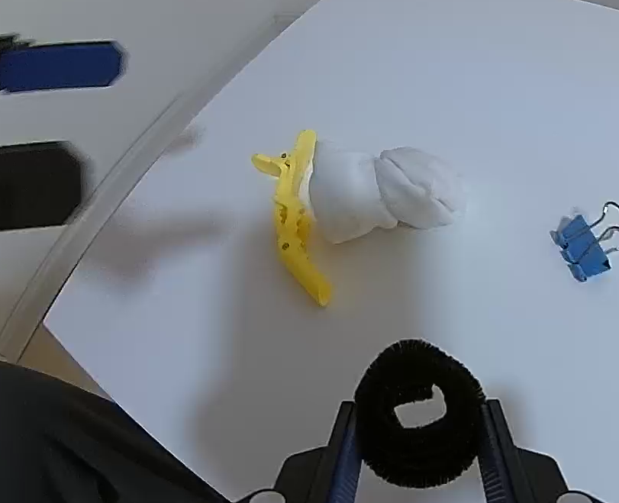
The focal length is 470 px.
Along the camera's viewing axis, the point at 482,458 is 9.7cm out.
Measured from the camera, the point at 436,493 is 14.9cm away.
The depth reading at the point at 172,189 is 29.0cm.
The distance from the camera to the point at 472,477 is 14.7cm.
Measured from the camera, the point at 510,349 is 16.7cm away.
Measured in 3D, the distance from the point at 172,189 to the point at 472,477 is 23.7cm.
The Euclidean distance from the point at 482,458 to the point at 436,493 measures 6.4cm.
